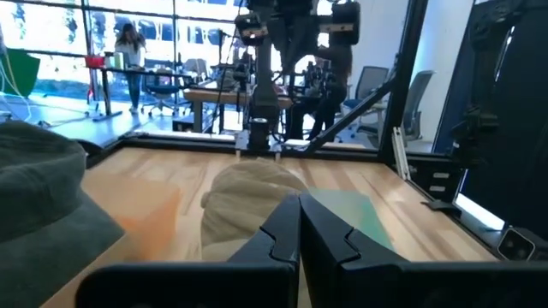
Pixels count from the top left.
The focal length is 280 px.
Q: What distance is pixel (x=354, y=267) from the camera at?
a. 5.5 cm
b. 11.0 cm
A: a
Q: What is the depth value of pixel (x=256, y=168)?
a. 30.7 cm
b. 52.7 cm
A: a
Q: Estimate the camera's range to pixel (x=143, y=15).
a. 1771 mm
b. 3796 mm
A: b
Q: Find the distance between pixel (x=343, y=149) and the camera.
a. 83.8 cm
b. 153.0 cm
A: a
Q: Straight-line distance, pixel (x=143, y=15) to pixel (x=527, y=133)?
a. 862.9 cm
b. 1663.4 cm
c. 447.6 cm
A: c
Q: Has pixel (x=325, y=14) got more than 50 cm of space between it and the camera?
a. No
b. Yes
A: a
